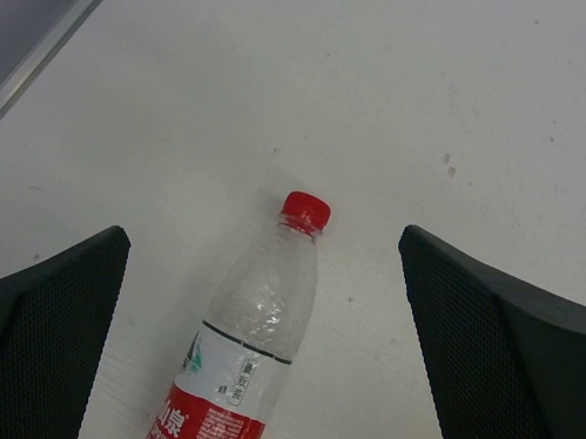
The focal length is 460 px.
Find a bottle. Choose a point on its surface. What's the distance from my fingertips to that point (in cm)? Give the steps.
Where the fingertips would meet: pixel (258, 261), depth ≈ 14.8 cm
Bottle: pixel (220, 402), depth ≈ 25.1 cm
Ahead = object depth − fingertip depth = 25.1 − 14.8 = 10.3 cm
Right of the fingertips ≈ -2.7 cm
Down from the fingertips ≈ 9.5 cm
Straight-line distance = √(ahead² + right² + down²) = √(10.3² + (-2.7)² + 9.5²) = 14.3 cm
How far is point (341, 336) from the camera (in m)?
0.328
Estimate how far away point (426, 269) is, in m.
0.126
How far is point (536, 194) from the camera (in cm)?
37.1
